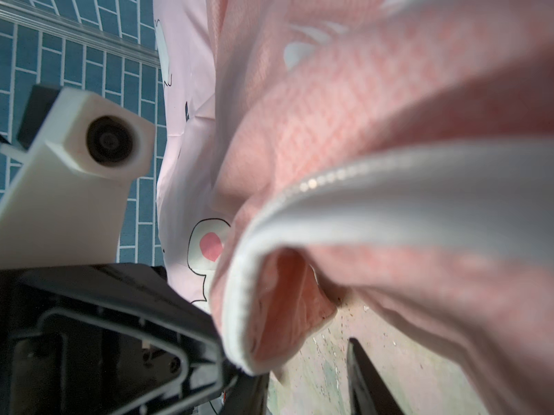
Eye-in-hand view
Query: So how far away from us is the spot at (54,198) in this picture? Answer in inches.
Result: 4.1 inches
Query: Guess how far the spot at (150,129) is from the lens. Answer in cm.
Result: 11.9 centimetres
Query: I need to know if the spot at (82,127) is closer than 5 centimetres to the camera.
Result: no
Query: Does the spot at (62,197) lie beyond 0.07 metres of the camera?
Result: yes
